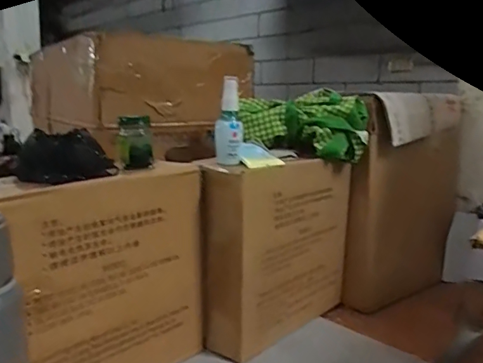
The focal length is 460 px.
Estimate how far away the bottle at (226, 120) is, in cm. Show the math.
Edges: (229, 75), (228, 165)
Physical span ≈ 12.6 cm
Apparent span = √((229 − 228)² + (165 − 75)²) = 90 px
Distance from the camera = focal length × physical span / apparent span = 460 × 12.6 / 90 = 64.4 cm
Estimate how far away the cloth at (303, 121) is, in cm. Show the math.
Edges: (239, 108), (368, 133)
Physical span ≈ 21.7 cm
Apparent span = √((368 − 239)² + (133 − 108)²) = 131 px
Distance from the camera = focal length × physical span / apparent span = 460 × 21.7 / 131 = 76.2 cm
